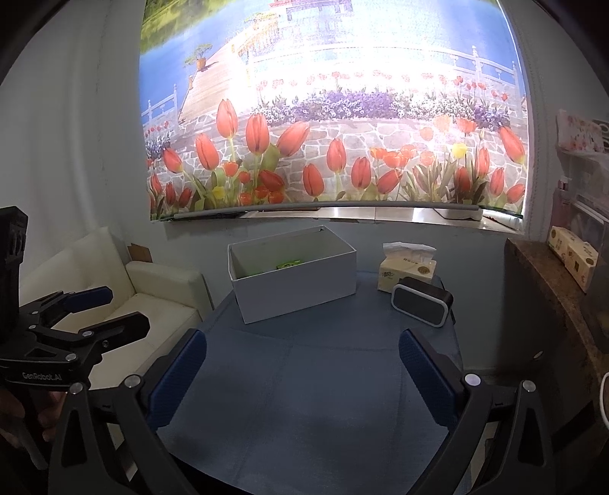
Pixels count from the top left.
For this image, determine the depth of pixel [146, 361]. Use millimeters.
~727 mm.
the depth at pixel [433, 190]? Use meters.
~0.591 m.
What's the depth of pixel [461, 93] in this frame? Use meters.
~0.405 m.
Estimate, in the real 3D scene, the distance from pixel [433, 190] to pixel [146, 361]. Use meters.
~1.187 m.
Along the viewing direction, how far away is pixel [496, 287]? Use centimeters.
~61.0 cm.
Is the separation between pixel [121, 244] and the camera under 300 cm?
Yep.
